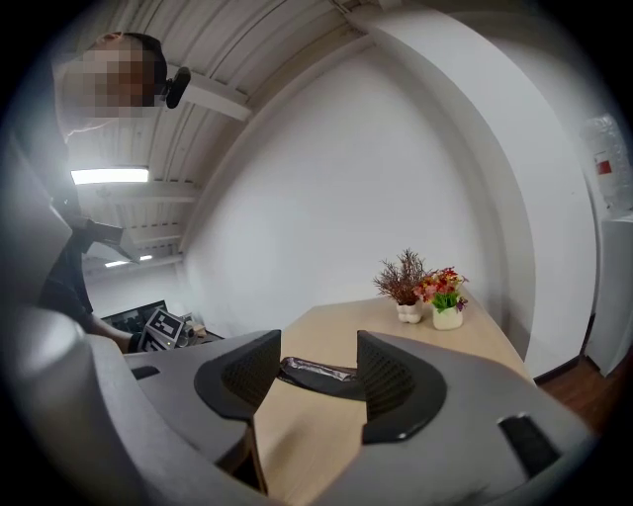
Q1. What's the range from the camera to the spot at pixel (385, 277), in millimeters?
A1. The spot at pixel (385, 277) sits about 549 mm away.

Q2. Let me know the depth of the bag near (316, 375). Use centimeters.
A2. 39.1 cm.

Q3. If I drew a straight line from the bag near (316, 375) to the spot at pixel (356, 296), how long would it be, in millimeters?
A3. 675 mm

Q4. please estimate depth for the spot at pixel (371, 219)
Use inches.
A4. Roughly 34.8 in.

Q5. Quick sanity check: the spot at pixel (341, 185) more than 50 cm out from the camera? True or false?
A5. True.

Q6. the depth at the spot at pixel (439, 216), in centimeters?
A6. Depth: 68.0 cm.

